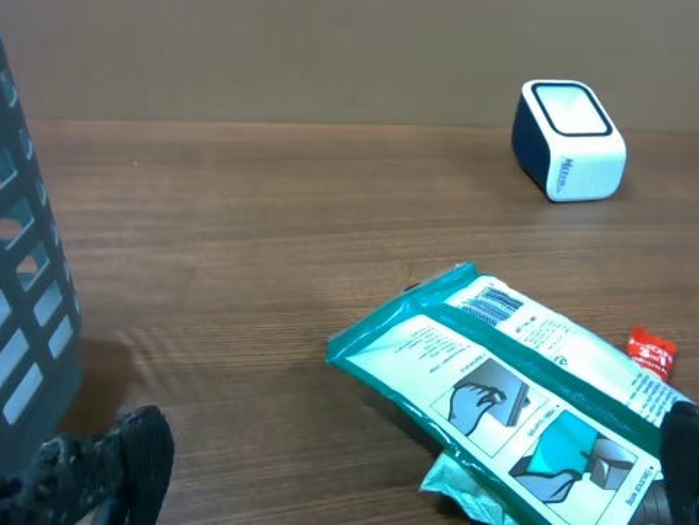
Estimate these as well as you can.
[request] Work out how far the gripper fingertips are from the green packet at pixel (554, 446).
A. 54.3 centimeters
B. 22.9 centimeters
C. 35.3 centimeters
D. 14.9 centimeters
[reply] D
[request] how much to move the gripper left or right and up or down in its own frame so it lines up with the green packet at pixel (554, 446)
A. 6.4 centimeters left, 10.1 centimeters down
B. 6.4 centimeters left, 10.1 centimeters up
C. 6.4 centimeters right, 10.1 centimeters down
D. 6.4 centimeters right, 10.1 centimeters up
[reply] C
